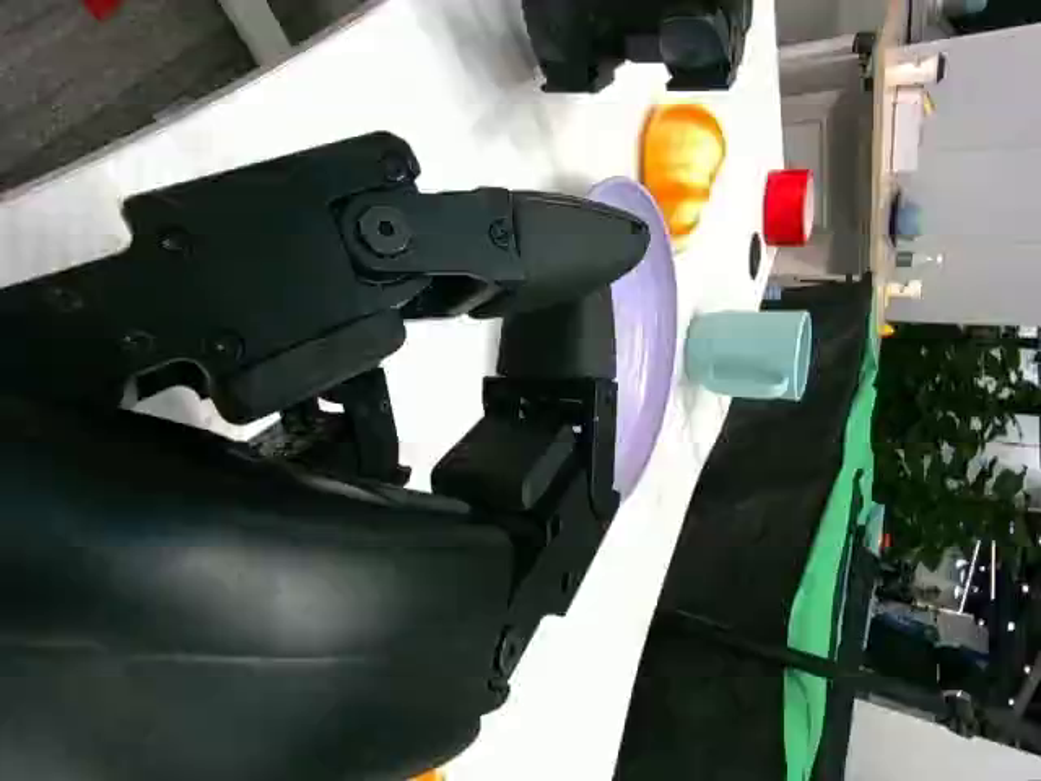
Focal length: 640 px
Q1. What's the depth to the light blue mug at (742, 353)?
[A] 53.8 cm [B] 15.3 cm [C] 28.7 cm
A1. A

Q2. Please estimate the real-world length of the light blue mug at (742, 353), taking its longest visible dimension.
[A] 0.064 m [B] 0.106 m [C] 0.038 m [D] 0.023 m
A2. B

